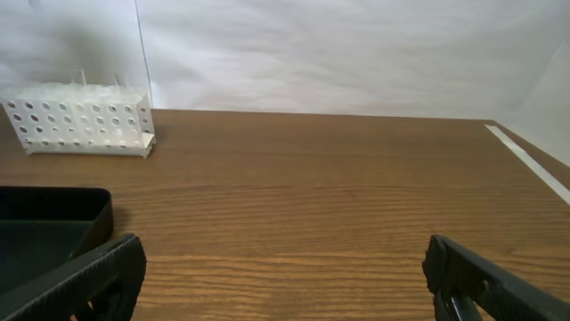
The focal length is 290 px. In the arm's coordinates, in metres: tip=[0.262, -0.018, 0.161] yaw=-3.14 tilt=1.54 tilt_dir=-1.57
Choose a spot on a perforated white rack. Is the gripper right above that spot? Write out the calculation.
Perforated white rack: pixel (80, 125)
Where the gripper would land: below the picture
Offset right in the picture ≈ -0.297 m
Offset up in the picture ≈ 0.317 m
Picture right, in the arm's axes = (cos(yaw), sin(yaw)) = (cos(-3.14), sin(-3.14)) = (-1.000, -0.002)
Picture up, in the arm's axes = (-sin(yaw), cos(yaw)) = (0.002, -1.000)
Move = offset right × picture right + offset up × picture up = -0.297 × (-1.000, -0.002) + 0.317 × (0.002, -1.000) = (0.298, -0.316) m
Target = tip + move = (0.262, -0.018) + (0.298, -0.316) = (0.560, -0.334) m
Distance to move = √(0.298² + (-0.316)²) = 0.434 m
Lined up (within 0.02 m)? 0.434 ≥ 0.02, so no
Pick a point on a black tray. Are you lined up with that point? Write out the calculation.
Black tray: pixel (49, 223)
Where the gripper would land: below the picture
Offset right in the picture ≈ -0.257 m
Offset up in the picture ≈ 0.172 m
Picture right, in the arm's axes = (cos(yaw), sin(yaw)) = (cos(-3.14), sin(-3.14)) = (-1.000, -0.002)
Picture up, in the arm's axes = (-sin(yaw), cos(yaw)) = (0.002, -1.000)
Move = offset right × picture right + offset up × picture up = -0.257 × (-1.000, -0.002) + 0.172 × (0.002, -1.000) = (0.257, -0.171) m
Target = tip + move = (0.262, -0.018) + (0.257, -0.171) = (0.519, -0.189) m
Distance to move = √(0.257² + (-0.171)²) = 0.309 m
Lined up (within 0.02 m)? 0.309 ≥ 0.02, so no
